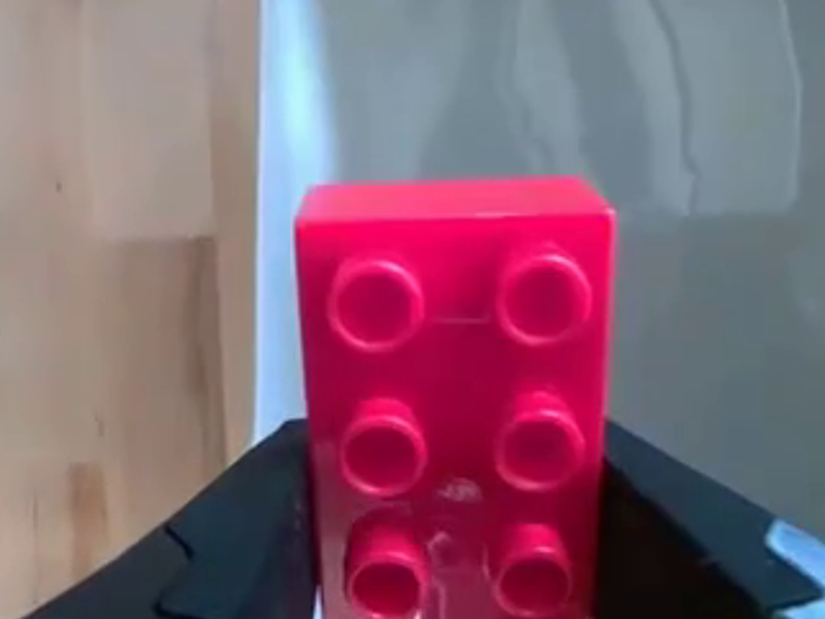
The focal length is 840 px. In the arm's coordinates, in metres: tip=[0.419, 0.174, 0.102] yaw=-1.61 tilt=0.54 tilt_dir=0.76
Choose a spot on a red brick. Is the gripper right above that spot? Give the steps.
Red brick: pixel (458, 450)
Where the gripper would land: (447, 453)
Offset right in the image ≈ 0.007 m
Offset up in the image ≈ 0.003 m
Image right, in the arm's axes = (cos(yaw), sin(yaw)) = (cos(-1.61), sin(-1.61)) = (-0.039, -0.999)
Image up, in the arm's axes = (-sin(yaw), cos(yaw)) = (0.999, -0.039)
Move = offset right × image right + offset up × image up = 0.007 × (-0.039, -0.999) + 0.003 × (0.999, -0.039) = (0.003, -0.007) m
Target = tip + move = (0.419, 0.174) + (0.003, -0.007) = (0.422, 0.167) m
Distance to move = √(0.003² + (-0.007)²) = 0.008 m
Lined up (within 0.02 m)? 0.008 < 0.02, so yes
